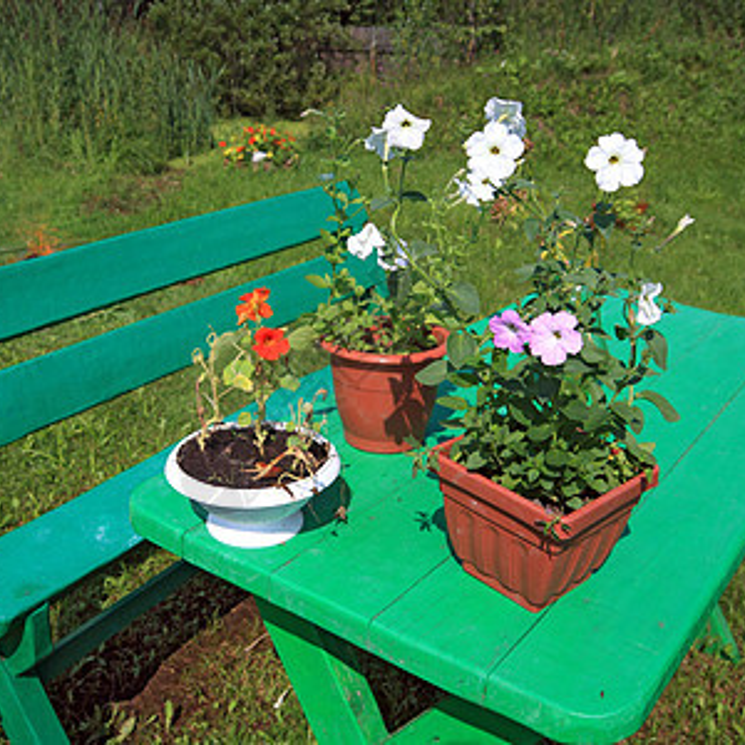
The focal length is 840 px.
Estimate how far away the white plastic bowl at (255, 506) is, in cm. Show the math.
Endpoints: (163, 472), (340, 476)
Real size ~ 26.7 cm
Size in the image = sqrt((340 - 163)**2 + (476 - 472)**2) = 177 px
Distance = focal length * real size / size in the image = 840 * 26.7 / 177 = 126.7 cm
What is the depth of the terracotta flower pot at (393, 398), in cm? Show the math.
Endpoints: (447, 330), (351, 445)
Real size ~ 27.3 cm
Size in the image = sqrt((447 - 351)**2 + (445 - 330)**2) = 150 px
Distance = focal length * real size / size in the image = 840 * 27.3 / 150 = 152.9 cm
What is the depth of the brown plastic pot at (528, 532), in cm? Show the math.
Endpoints: (432, 470), (659, 470)
Real size ~ 31.0 cm
Size in the image = 659 - 432 = 227 px
Distance = focal length * real size / size in the image = 840 * 31.0 / 227 = 114.7 cm
